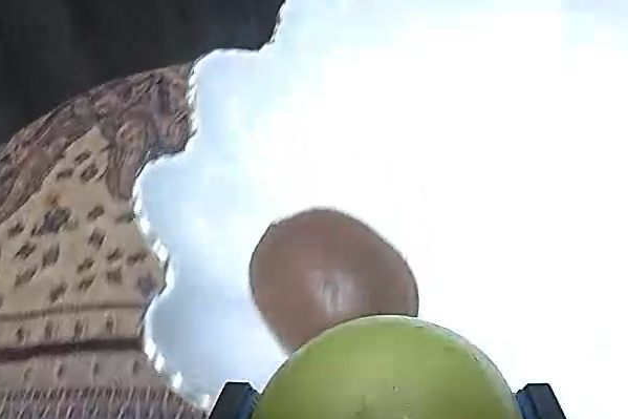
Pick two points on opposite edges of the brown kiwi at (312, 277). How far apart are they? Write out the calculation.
Real size: about 5.3 cm
Opposite edges: (250, 296), (398, 251)
Size in the image = sqrt((398 - 250)^2 + (296 - 251)^2) = 155 px
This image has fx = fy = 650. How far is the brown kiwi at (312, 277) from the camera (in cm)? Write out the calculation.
Distance from the camera = focal length * real size / size in the image = 650 * 5.3 / 155 = 22.2 cm
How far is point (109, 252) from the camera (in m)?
0.290
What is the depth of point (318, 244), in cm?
22.0
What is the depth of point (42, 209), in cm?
30.8
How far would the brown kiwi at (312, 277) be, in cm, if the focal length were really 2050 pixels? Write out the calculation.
Distance from the camera = focal length * real size / size in the image = 2050 * 5.3 / 155 = 70.1 cm
